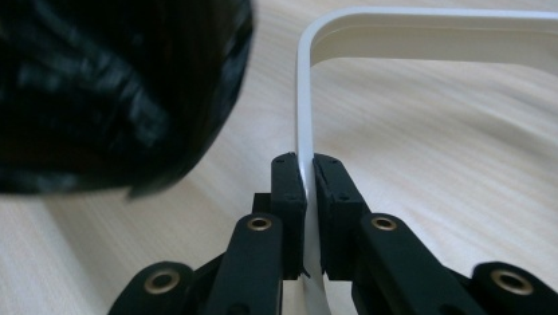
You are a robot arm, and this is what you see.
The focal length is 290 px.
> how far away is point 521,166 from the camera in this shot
~177mm
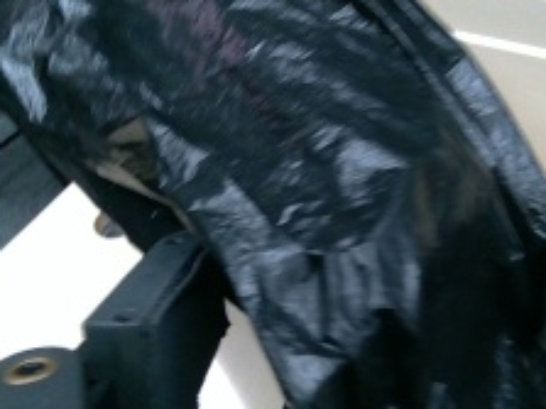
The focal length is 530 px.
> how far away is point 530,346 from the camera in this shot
~92mm
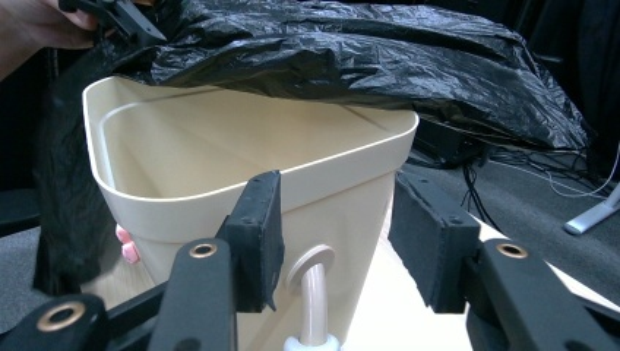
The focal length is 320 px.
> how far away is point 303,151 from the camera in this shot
~273mm
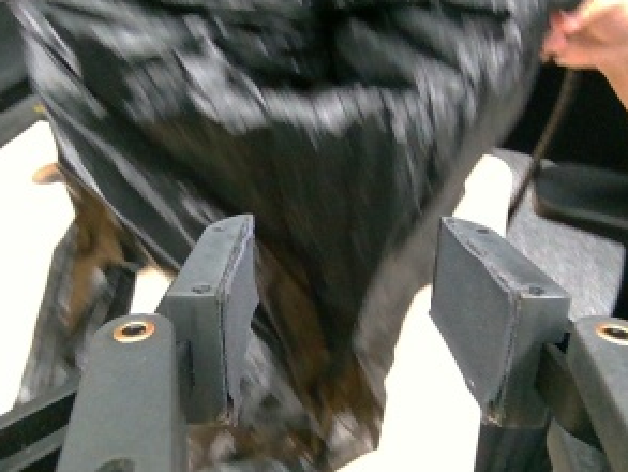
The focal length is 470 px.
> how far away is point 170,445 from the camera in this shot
~51mm
